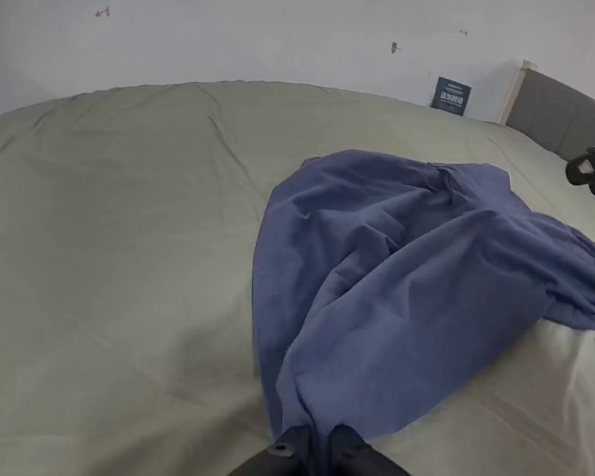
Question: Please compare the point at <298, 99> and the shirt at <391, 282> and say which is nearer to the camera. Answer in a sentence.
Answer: That's the shirt at <391, 282>.

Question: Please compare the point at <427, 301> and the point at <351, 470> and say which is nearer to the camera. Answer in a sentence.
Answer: That's the point at <351, 470>.

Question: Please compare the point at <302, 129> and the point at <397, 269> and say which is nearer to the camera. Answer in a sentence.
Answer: That's the point at <397, 269>.

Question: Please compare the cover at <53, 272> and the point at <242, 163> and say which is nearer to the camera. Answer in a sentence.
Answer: That's the cover at <53, 272>.

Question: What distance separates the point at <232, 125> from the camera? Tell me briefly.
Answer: Roughly 51 centimetres.

